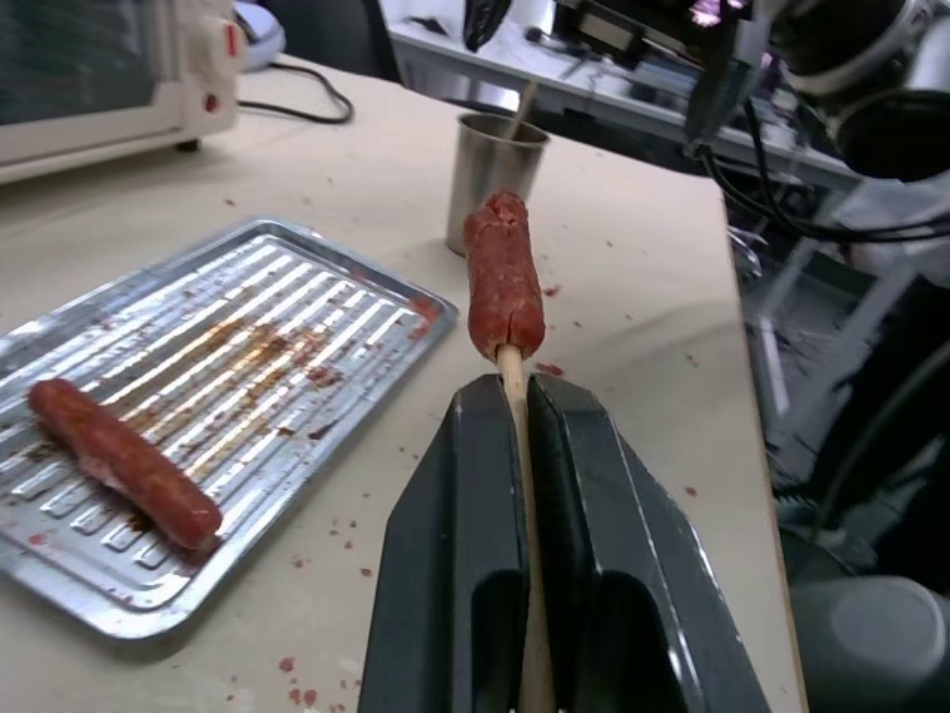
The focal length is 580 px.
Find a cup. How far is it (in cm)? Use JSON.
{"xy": [493, 178], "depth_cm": 37.0}
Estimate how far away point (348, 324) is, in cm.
30.5
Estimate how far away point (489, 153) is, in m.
0.36
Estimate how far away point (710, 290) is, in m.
0.44
